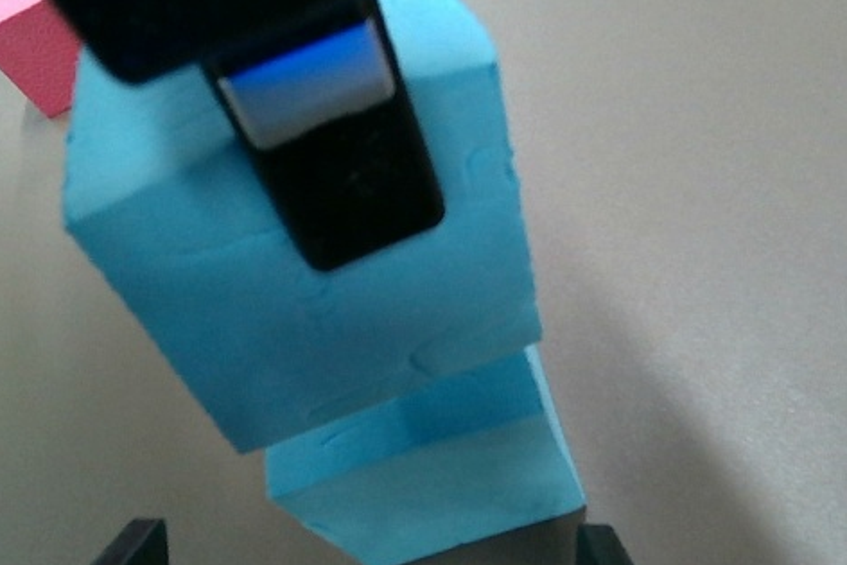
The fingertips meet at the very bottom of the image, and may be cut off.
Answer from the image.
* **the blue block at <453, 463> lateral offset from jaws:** Right: 1.7 centimetres.
